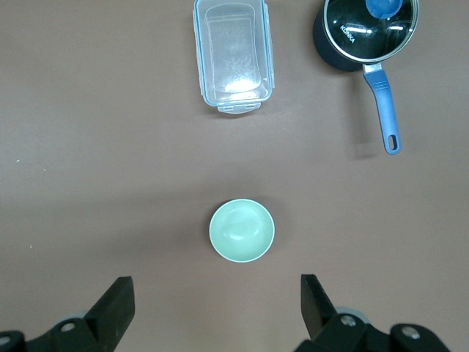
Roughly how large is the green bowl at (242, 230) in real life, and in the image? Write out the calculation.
Real size ≈ 13.7 cm
Opposite edges: (209, 230), (274, 230)
Size in the image = 274 − 209 = 65 px
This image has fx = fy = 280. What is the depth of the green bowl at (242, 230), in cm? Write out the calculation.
Distance from the camera = focal length × real size / size in the image = 280 × 13.7 / 65 = 59.0 cm
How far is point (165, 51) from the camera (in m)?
0.590
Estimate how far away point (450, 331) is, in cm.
66.6
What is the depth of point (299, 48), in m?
0.593
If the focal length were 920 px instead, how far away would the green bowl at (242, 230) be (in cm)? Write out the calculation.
Distance from the camera = focal length × real size / size in the image = 920 × 13.7 / 65 = 193.9 cm
